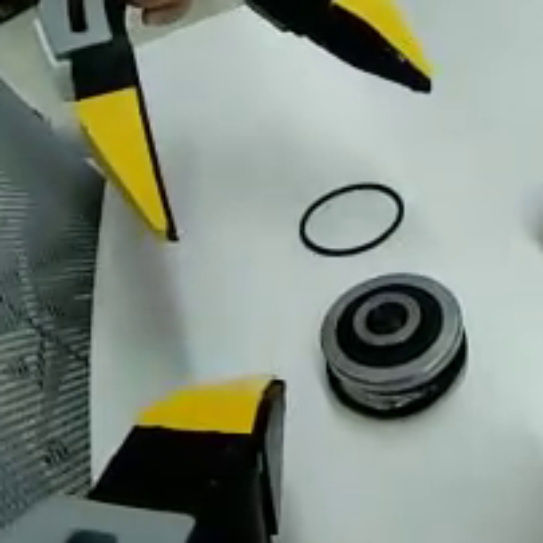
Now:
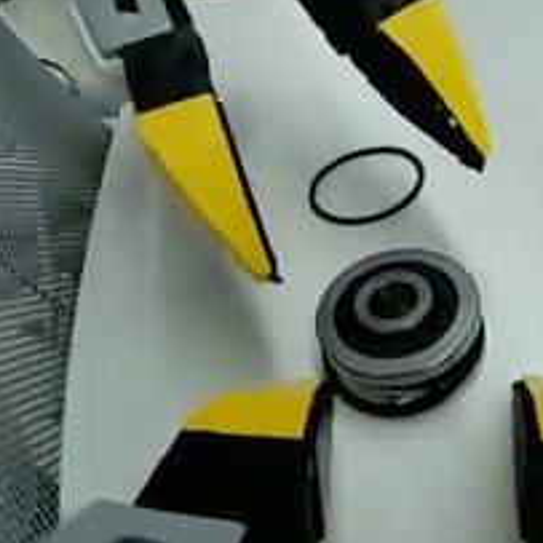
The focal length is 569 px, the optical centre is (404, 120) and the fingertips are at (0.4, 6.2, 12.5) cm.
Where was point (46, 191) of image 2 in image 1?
[30, 228]
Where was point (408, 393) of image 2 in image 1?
[402, 397]
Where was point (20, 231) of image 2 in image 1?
[12, 267]
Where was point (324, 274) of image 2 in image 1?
[324, 297]
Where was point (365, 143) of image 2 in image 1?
[347, 180]
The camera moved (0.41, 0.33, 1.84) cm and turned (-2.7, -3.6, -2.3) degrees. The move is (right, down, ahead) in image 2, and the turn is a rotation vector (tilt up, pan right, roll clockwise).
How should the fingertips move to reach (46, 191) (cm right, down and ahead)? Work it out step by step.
Match in image 1: (30, 228)
Lens distortion: too large to triangulate
Depth ≈ 23.2 cm
Right of the camera ≈ -17.1 cm
Down from the camera ≈ 3.4 cm
Offset = (right, down, depth) - fingertips = (-17.1, 3.4, 23.2) - (0.4, 6.2, 12.5) = (-17.5, -2.8, 10.7) cm
Between the fingers? no
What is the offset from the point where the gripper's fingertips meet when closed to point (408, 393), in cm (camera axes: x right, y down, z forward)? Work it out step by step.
Match in image 1: (402, 397)
Lens distortion: too large to triangulate
Depth ≈ 12.1 cm
Right of the camera ≈ 0.1 cm
Down from the camera ≈ 6.3 cm
Offset = (right, down, depth) - fingertips = (0.1, 6.3, 12.1) - (0.4, 6.2, 12.5) = (-0.3, 0.1, -0.4) cm
Between the fingers? yes
